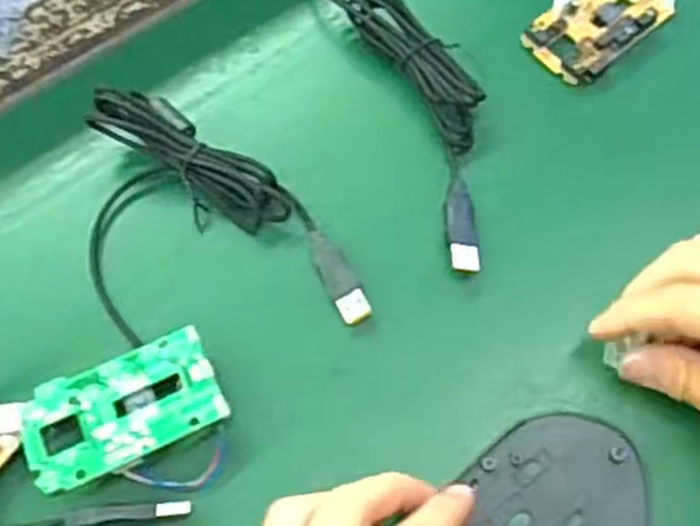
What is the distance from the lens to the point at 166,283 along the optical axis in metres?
0.400

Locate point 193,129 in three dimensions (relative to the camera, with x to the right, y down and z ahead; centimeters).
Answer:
(-7.7, -6.6, 42.1)

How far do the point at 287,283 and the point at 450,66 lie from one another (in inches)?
5.37

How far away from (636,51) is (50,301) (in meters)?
0.320

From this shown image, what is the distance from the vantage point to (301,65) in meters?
0.448

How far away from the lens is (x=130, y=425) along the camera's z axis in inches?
13.98

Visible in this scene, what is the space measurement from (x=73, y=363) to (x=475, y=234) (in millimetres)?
190

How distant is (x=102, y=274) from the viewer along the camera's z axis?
1.321 feet

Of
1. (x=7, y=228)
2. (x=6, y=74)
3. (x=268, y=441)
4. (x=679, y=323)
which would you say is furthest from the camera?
(x=6, y=74)

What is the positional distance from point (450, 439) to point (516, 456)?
0.029 metres

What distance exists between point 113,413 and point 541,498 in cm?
17.9

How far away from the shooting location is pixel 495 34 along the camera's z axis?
44.6 centimetres

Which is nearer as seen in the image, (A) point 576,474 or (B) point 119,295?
(A) point 576,474

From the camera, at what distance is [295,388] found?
0.373 metres

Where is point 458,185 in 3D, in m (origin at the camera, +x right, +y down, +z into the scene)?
(0.053, -0.038, 0.408)

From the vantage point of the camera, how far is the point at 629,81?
1.444ft

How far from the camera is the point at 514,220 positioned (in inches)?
15.92

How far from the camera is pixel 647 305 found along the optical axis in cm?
33.7

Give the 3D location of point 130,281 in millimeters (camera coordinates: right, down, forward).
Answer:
(-102, 9, 401)

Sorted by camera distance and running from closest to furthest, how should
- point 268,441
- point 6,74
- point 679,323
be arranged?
point 679,323
point 268,441
point 6,74

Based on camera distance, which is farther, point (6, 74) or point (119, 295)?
point (6, 74)

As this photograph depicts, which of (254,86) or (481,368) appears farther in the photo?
(254,86)

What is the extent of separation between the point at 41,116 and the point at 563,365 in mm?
289
